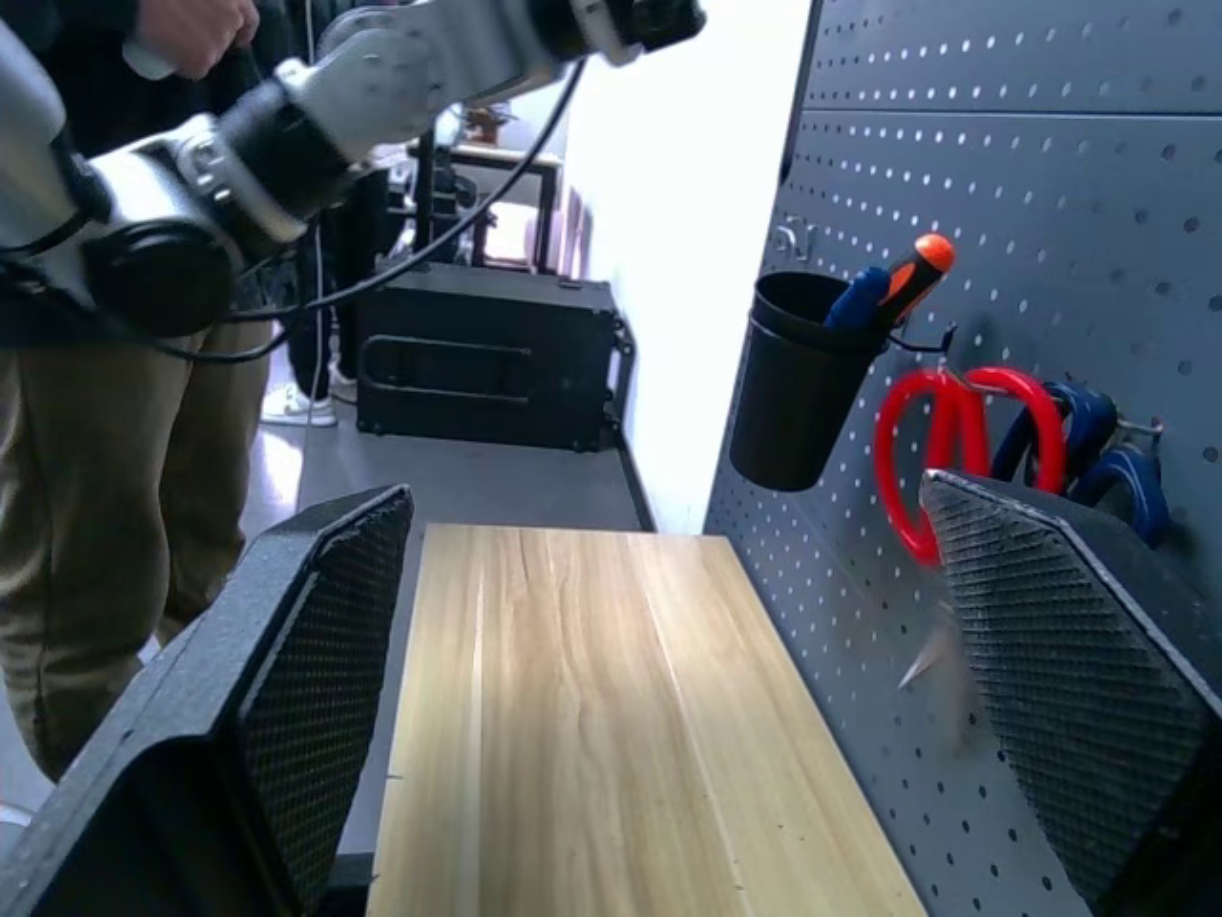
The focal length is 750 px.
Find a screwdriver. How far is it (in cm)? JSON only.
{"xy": [919, 272], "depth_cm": 36.2}
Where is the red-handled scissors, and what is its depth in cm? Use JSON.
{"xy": [957, 430], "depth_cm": 31.6}
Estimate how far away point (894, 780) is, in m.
0.455
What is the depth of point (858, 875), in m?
0.406
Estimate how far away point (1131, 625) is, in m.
0.066
